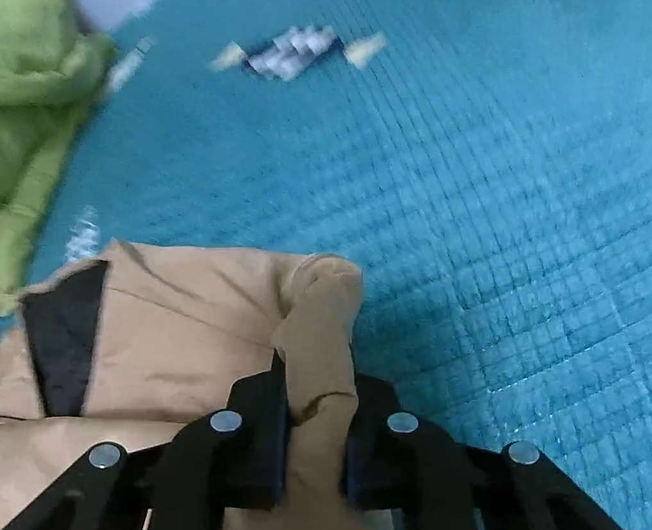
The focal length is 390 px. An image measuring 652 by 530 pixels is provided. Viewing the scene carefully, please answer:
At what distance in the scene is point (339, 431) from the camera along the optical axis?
0.268 ft

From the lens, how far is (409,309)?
172mm

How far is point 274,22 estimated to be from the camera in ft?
1.084

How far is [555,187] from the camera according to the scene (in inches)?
6.44

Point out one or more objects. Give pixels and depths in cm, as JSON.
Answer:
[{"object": "bedspread", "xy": [499, 152], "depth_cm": 18.3}]

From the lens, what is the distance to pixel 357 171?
21.5 centimetres

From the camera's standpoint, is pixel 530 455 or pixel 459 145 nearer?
pixel 530 455

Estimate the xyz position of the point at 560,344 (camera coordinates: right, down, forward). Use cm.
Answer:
(9.6, 3.3, 13.8)

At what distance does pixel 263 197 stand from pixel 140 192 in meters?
0.133

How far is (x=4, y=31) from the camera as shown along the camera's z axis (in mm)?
274

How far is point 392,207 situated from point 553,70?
135 millimetres

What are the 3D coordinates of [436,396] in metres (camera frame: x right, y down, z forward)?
(0.046, 0.054, 0.151)

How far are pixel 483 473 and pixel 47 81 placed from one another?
51.8 centimetres

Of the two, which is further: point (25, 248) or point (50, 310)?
point (25, 248)

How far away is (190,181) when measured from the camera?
274 mm

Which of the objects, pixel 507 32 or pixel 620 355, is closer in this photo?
pixel 620 355

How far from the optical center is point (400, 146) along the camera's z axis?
210 millimetres

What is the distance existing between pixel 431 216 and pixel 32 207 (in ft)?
1.462
